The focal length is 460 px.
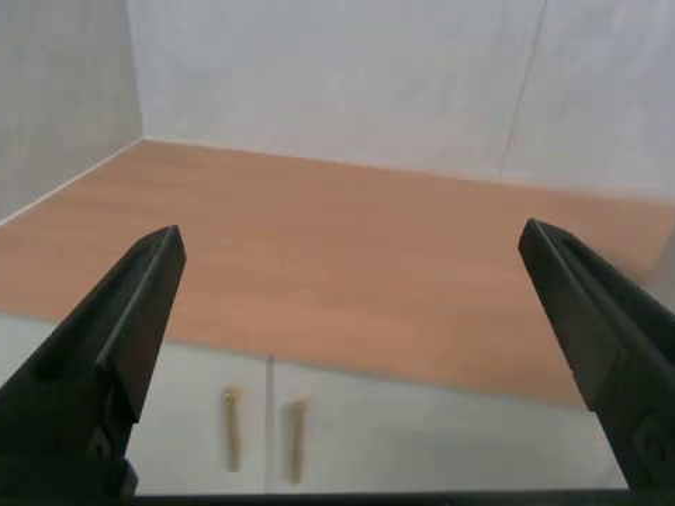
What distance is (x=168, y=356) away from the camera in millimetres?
513

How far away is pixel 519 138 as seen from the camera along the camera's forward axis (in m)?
0.947

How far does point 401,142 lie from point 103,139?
1.961 feet

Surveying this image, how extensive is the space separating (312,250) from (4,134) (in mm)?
479

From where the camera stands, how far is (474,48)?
869mm

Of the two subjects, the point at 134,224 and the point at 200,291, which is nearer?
the point at 200,291

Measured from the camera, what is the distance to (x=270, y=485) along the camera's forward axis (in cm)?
63.8

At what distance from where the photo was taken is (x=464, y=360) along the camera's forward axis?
1.583 ft

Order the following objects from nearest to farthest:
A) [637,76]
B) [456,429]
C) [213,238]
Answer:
1. [456,429]
2. [213,238]
3. [637,76]

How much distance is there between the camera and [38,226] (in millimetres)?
648

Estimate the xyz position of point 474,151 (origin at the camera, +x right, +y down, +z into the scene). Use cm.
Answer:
(28.5, -21.3, 97.0)

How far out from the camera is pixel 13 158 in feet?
2.167

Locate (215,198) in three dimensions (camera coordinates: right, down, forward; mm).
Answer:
(-209, -93, 776)

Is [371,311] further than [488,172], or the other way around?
[488,172]

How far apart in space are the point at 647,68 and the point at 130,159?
1.005m

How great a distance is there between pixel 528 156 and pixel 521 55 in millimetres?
202

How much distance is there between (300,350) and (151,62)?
0.765m

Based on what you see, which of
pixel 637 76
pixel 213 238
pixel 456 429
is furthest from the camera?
pixel 637 76

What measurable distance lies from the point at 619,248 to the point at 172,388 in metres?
0.699

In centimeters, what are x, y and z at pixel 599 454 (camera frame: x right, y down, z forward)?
(30.1, 23.2, 52.9)

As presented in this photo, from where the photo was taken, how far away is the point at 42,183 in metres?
0.727

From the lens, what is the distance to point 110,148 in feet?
2.940
